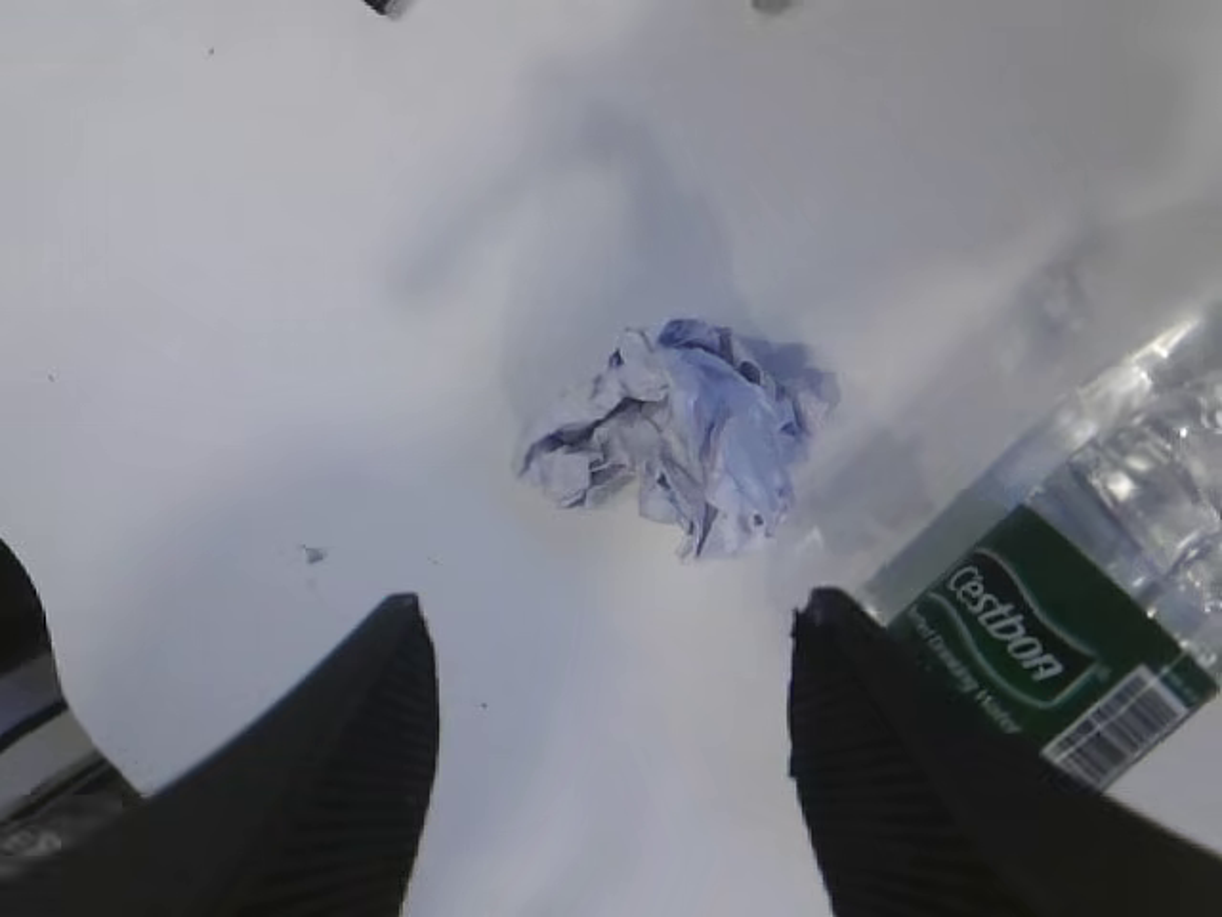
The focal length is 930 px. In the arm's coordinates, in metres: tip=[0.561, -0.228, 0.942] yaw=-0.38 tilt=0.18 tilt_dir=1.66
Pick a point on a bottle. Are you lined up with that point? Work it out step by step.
Bottle: pixel (1075, 625)
Where the gripper would land: (633, 410)
Error right in the image ≈ 0.100 m
Error up in the image ≈ -0.043 m
Image right, in the arm's axes = (cos(yaw), sin(yaw)) = (cos(-0.38), sin(-0.38)) = (0.929, -0.371)
Image up, in the arm's axes = (-sin(yaw), cos(yaw)) = (0.371, 0.929)
Move = error right · image right + error up · image up = 0.100 · (0.929, -0.371) + (-0.043) · (0.371, 0.929) = (0.077, -0.077) m
Goal = tip + move = (0.561, -0.228) + (0.077, -0.077) = (0.638, -0.305) m
Distance to move = √(0.077² + (-0.077)²) = 0.109 m
Lined up (within 0.02 m)? 0.109 ≥ 0.02, so no
